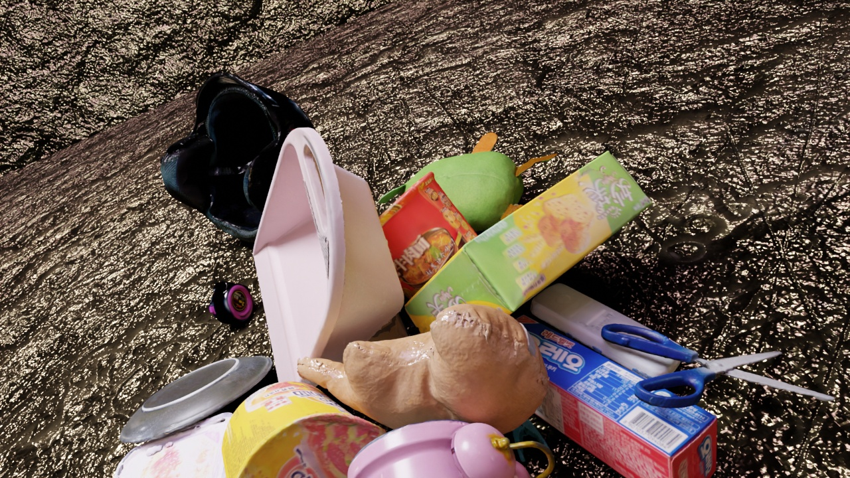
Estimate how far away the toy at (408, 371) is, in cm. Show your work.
Opposite edges: (297, 363), (547, 371)
Physical size ~ 20.9 cm
Size in the image = sqrt((547 - 297)**2 + (371 - 363)**2) = 250 px
Focal length ~ 610 px
Distance from the camera = focal length * physical size / size in the image = 610 * 20.9 / 250 = 51.0 cm
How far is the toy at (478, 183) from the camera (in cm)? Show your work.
Opposite edges: (379, 202), (555, 154)
Physical size ~ 25.0 cm
Size in the image = sqrt((555 - 379)**2 + (202 - 154)**2) = 182 px
Distance from the camera = focal length * physical size / size in the image = 610 * 25.0 / 182 = 83.8 cm
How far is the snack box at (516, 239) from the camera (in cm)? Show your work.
Opposite edges: (419, 331), (626, 170)
Physical size ~ 25.5 cm
Size in the image = sqrt((626 - 419)**2 + (331 - 170)**2) = 262 px
Distance from the camera = focal length * physical size / size in the image = 610 * 25.5 / 262 = 59.4 cm
